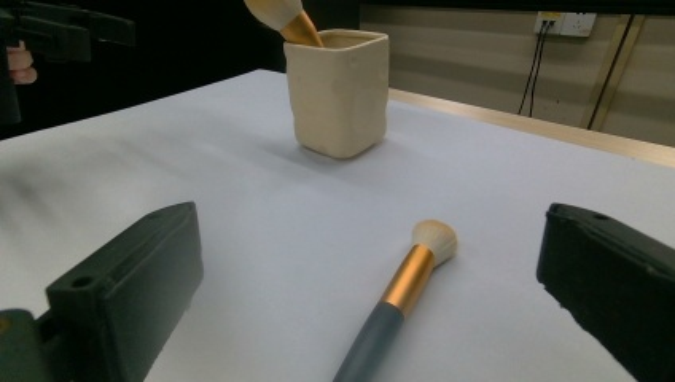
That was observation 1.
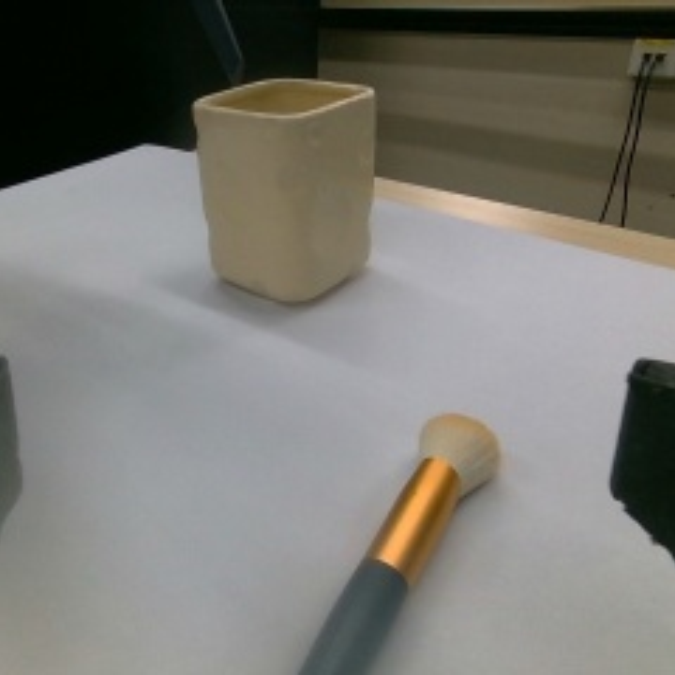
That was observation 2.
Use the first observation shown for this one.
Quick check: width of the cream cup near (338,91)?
0.097 metres
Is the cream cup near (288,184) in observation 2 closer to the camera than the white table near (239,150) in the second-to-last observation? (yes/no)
Yes
